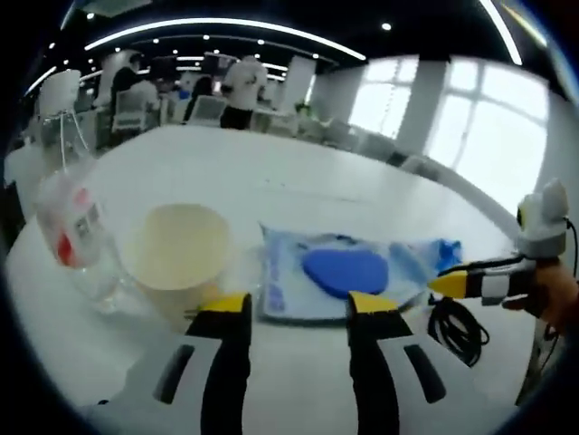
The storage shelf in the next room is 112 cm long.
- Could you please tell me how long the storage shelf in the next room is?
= The storage shelf in the next room is 112 cm long.
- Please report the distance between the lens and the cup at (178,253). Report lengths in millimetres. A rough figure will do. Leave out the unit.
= 84
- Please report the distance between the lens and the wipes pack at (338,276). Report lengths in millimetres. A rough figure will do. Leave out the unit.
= 188
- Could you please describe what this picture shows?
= A gripper with yellow-tipped fingers faces a white table holding a clear bottle, a cream-coloured cup, a light blue pack with a dark blue lid and a coiled black cable, with an office in the background.
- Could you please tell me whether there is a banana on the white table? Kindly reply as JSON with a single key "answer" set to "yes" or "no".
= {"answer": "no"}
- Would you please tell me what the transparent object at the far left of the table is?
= A clear plastic bottle
